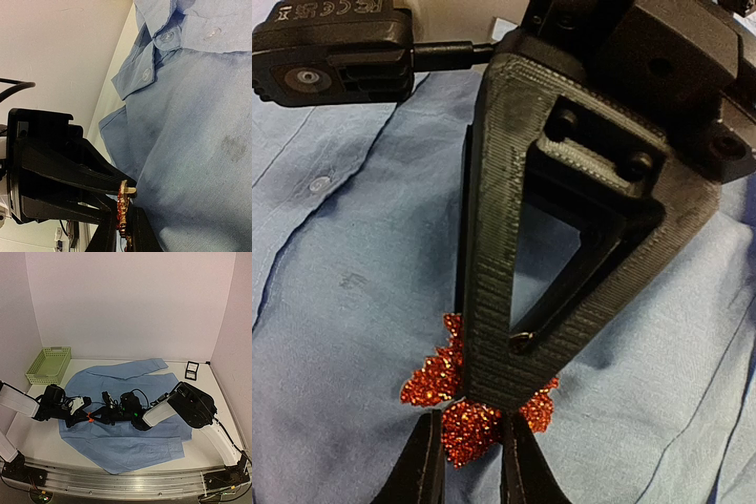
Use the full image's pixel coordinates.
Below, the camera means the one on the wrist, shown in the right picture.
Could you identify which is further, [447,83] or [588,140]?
[447,83]

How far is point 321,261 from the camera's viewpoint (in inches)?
5.43

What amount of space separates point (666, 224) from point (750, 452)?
0.103m

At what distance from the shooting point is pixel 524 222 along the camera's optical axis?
5.28 inches

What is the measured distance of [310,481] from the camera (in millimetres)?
99

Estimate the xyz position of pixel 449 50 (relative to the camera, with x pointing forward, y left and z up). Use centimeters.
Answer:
(8.7, 1.4, 5.6)

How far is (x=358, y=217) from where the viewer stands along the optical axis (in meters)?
0.147

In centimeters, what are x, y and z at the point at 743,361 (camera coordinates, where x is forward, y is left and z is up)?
(11.3, -9.3, -4.1)

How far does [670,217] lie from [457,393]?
69 mm

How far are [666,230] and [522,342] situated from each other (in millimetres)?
43

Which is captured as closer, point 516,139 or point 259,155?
point 516,139

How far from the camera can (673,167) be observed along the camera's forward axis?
75 mm

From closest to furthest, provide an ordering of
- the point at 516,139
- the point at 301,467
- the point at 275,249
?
the point at 516,139, the point at 301,467, the point at 275,249

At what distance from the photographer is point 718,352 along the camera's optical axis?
0.115 m

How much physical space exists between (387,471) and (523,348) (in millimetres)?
68

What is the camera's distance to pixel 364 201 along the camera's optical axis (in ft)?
0.494

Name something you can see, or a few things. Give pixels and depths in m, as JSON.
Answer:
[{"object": "brooch", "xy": [470, 425], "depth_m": 0.087}]

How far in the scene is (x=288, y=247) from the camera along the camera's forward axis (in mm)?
142
